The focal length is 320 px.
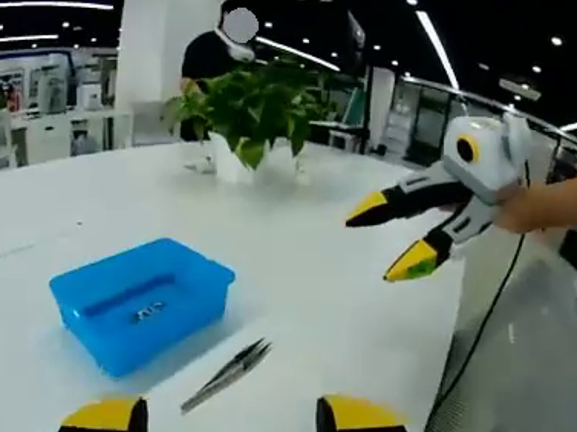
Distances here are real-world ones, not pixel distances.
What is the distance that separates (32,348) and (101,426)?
259mm

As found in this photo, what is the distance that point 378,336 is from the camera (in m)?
0.362

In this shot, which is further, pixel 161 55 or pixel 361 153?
pixel 161 55

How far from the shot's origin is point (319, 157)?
60.76 inches

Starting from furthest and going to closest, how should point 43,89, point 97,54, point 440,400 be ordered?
1. point 97,54
2. point 43,89
3. point 440,400

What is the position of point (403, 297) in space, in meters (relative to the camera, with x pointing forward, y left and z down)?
(0.457, -0.177, 0.117)

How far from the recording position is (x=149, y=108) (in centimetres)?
241.2

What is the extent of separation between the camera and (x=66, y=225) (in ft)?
1.555

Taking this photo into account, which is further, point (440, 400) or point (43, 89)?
point (43, 89)

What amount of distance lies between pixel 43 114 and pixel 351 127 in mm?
2954

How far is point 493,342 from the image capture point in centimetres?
31.8

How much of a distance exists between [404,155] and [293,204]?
18.890ft

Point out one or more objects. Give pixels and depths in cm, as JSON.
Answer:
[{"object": "blue container", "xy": [143, 301], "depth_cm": 33.7}]

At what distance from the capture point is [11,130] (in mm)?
1812

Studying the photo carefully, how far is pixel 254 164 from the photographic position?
77.0cm

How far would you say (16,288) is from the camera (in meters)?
0.293

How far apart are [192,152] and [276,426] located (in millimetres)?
1141

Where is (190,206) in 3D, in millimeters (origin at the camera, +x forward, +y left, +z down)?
(652, 203, -23)
